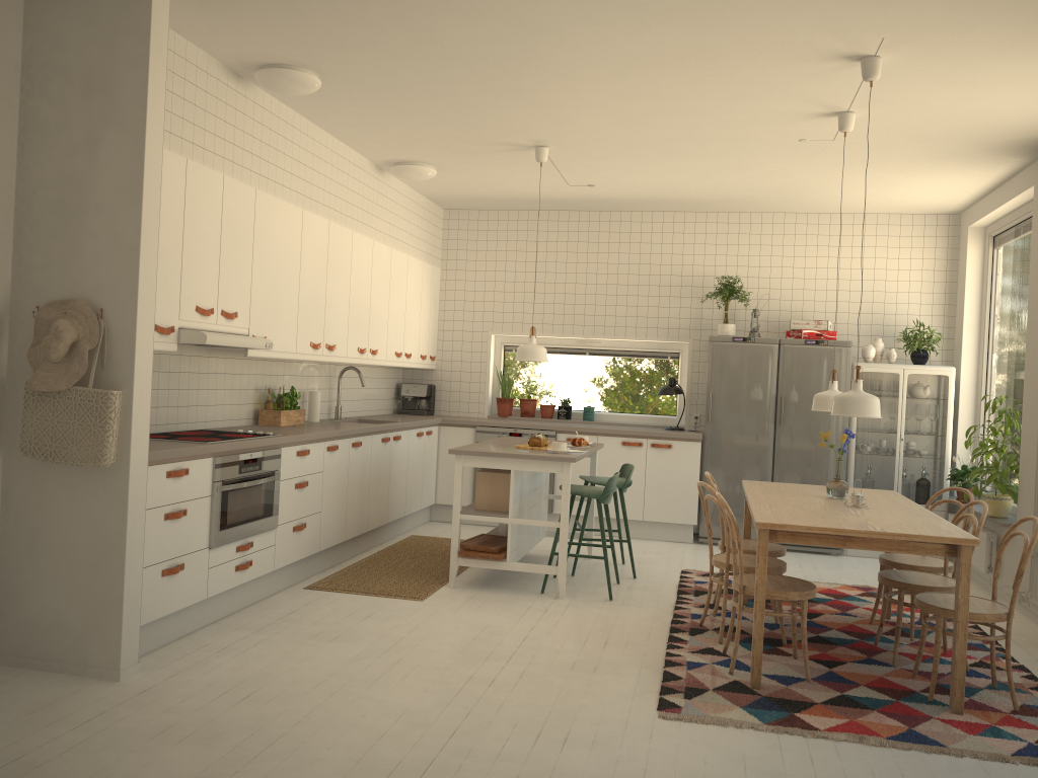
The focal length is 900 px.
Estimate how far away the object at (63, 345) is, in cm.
367.7
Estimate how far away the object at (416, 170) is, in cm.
686.5
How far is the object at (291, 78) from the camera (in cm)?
483.7
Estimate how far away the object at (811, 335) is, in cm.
760.4
